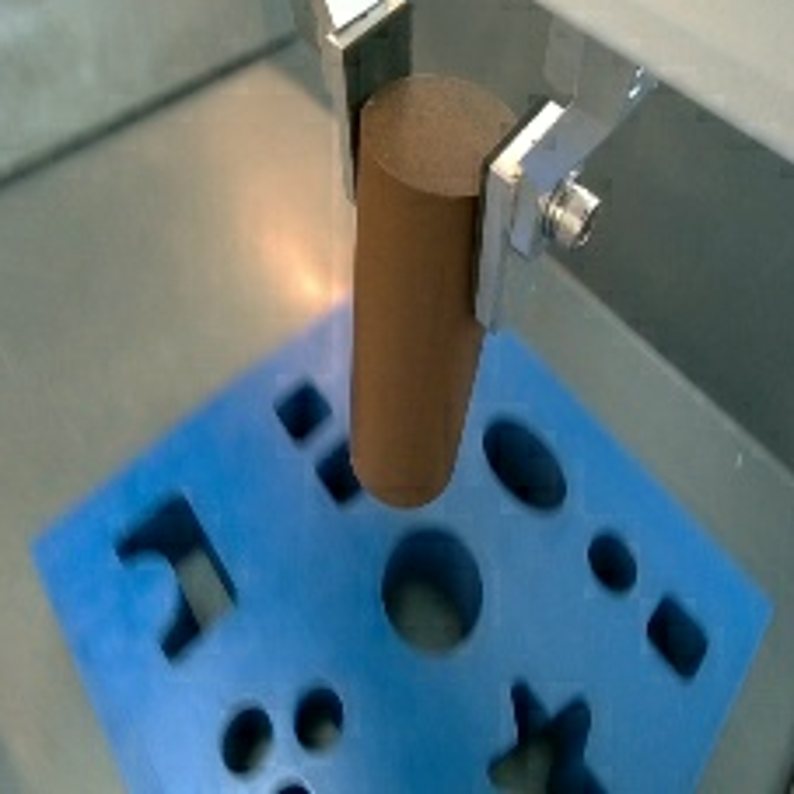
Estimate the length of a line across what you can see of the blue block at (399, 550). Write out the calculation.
True span ≈ 30.2 cm
Edge pixels: (36, 550), (718, 550)
Span in pixels = 718 − 36 = 682 px
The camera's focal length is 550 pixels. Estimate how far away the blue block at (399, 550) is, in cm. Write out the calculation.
Distance from the camera = focal length × true span ÷ span in pixels = 550 × 30.2 ÷ 682 = 24.4 cm
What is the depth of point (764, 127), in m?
0.068
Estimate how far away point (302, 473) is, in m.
0.254
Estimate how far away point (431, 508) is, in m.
0.251
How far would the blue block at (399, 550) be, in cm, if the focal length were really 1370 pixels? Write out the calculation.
Distance from the camera = focal length × true span ÷ span in pixels = 1370 × 30.2 ÷ 682 = 60.7 cm
